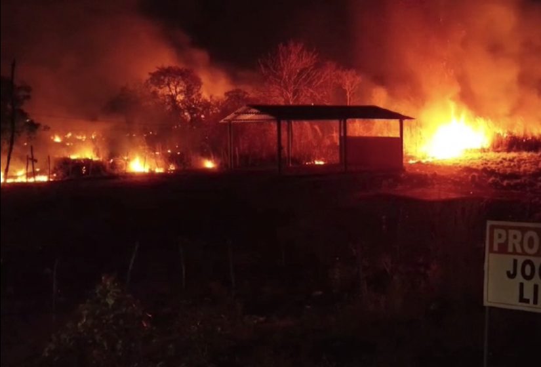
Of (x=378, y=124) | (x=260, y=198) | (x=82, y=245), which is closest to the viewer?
(x=82, y=245)

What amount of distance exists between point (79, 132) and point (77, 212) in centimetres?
455

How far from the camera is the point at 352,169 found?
92.0 ft

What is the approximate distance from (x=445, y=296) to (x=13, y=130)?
21.9 ft

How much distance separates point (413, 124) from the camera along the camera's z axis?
136 ft

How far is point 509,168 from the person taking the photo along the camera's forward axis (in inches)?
1147

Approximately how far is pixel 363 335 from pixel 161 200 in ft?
27.2

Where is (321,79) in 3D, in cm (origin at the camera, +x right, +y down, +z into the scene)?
(254, -516, 3753)

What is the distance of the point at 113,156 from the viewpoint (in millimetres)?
20047

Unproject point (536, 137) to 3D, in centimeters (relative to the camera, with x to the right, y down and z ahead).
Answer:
(1204, -210, 3425)

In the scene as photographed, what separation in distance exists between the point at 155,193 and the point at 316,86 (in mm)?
21171

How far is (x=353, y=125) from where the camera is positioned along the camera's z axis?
38.1 metres

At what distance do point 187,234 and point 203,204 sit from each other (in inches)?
97.0

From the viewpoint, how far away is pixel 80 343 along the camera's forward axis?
28.8ft

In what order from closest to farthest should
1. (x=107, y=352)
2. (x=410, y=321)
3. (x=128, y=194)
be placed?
1. (x=107, y=352)
2. (x=410, y=321)
3. (x=128, y=194)

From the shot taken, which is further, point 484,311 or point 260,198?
point 260,198

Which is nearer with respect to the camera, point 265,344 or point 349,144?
point 265,344

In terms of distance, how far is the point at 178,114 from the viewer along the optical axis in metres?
35.7

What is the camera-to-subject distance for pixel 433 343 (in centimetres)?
984

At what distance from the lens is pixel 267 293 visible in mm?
13109

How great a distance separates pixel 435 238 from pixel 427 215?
3.02m

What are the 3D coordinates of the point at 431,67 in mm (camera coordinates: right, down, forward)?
(10185, -7349, 47688)

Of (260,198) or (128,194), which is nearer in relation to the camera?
(128,194)
